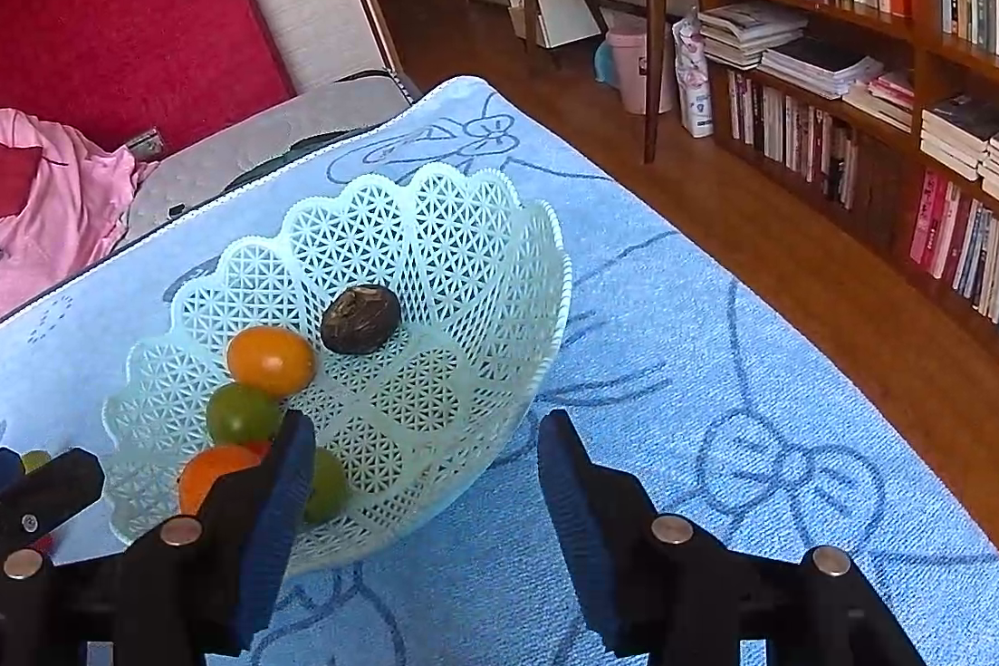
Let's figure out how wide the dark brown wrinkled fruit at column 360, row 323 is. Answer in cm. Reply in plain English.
The real-world width of the dark brown wrinkled fruit at column 360, row 323 is close to 3.8 centimetres.

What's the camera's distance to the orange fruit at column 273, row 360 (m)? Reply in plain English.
The camera is separated from the orange fruit at column 273, row 360 by 0.252 metres.

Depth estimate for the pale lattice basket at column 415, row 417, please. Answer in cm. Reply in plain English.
Measured from the camera, the pale lattice basket at column 415, row 417 is 22.7 centimetres away.

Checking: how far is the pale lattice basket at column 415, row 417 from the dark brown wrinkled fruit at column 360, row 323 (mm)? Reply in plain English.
Measured in 3D, the distance from the pale lattice basket at column 415, row 417 to the dark brown wrinkled fruit at column 360, row 323 is 55 millimetres.

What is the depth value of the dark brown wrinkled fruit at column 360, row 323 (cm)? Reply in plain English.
The dark brown wrinkled fruit at column 360, row 323 lies at roughly 25.8 centimetres from the camera.

